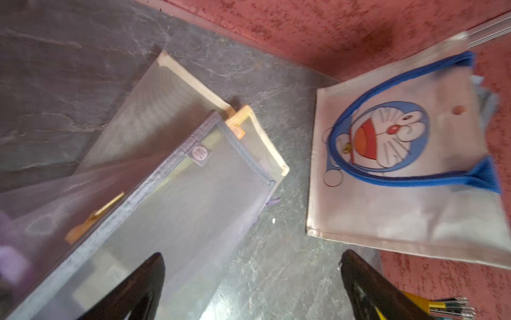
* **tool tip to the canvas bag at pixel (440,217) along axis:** 4.0 inches
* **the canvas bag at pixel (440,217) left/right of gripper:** Right
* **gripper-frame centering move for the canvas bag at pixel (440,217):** Right 9.0 inches, down 2.8 inches
